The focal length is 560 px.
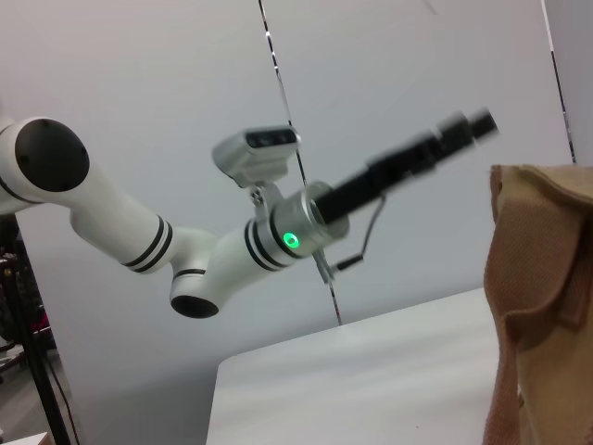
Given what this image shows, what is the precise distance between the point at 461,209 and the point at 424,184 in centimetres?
7.2

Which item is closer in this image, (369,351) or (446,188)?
(369,351)

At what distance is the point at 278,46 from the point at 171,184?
252 mm

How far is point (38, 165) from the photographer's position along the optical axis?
1.555ft

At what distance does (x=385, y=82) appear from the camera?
83.3 centimetres

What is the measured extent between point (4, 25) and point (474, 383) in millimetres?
762

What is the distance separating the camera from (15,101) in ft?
2.603

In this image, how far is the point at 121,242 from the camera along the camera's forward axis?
54.6cm

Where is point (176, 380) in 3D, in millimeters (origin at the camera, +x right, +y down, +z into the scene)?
(-195, 242, 871)

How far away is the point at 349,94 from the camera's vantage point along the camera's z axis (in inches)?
32.69

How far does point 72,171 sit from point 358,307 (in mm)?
515

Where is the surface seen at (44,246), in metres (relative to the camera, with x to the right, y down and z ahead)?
(-0.375, 0.032, 0.821)

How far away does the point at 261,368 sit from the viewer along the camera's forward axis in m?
0.793

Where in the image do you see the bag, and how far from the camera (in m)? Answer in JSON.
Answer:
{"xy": [537, 279], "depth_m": 0.319}

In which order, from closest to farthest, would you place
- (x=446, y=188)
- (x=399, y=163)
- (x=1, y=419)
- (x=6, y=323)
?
(x=399, y=163), (x=446, y=188), (x=1, y=419), (x=6, y=323)

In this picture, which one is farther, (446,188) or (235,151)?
(446,188)

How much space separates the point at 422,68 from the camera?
83.5 centimetres

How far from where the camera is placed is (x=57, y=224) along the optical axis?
0.818 metres
